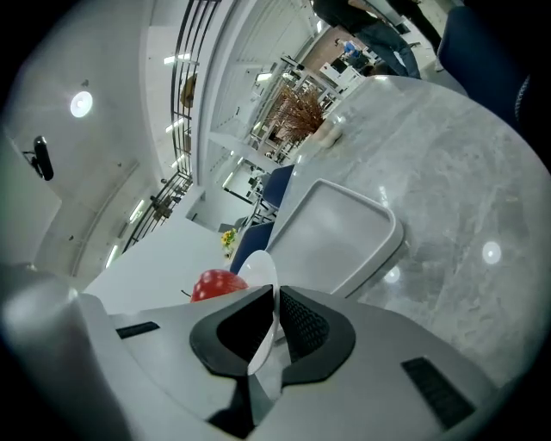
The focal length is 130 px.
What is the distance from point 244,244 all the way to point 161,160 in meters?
5.036

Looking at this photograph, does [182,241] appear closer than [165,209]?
Yes

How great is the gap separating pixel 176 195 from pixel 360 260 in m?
5.282

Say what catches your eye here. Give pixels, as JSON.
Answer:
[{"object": "plate", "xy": [260, 271]}, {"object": "apple", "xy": [216, 285]}]

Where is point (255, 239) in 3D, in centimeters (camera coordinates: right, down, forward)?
(-10.6, 7.6, 64.3)

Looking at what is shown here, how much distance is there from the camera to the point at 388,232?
13.1cm

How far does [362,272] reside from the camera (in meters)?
0.136

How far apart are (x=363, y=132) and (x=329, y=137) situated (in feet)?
0.443

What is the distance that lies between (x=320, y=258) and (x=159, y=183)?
18.331 feet

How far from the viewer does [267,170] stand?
2.989 m

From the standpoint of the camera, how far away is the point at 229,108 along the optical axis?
9.480 ft

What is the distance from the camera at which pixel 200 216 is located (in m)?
4.281

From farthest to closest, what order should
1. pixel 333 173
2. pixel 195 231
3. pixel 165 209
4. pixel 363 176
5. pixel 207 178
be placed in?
pixel 207 178 → pixel 165 209 → pixel 195 231 → pixel 333 173 → pixel 363 176

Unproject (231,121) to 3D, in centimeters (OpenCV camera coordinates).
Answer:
(-150.4, -342.3, 352.4)

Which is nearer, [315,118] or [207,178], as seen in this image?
[315,118]

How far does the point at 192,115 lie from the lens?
202.7 centimetres

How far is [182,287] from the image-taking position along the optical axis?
197.3 centimetres

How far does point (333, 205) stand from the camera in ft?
0.844
